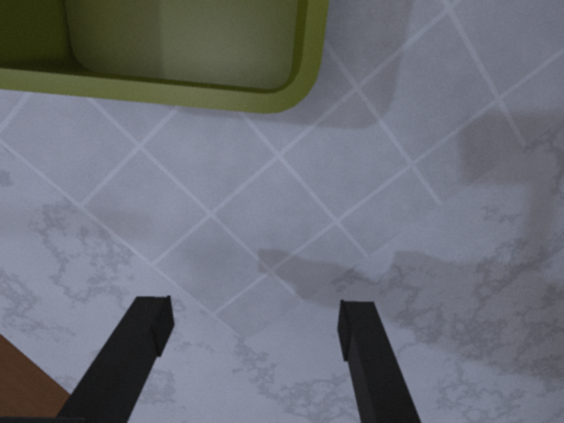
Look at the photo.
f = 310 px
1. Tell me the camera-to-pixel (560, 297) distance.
About 8.9 inches from the camera.
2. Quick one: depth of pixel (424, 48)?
It's 6.3 inches away.
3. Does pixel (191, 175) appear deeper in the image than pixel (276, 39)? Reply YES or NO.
YES.
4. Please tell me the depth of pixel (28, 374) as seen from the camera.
Somewhere near 57.6 inches.
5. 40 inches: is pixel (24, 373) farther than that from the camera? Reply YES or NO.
YES.
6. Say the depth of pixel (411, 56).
I'd say 6.4 inches.
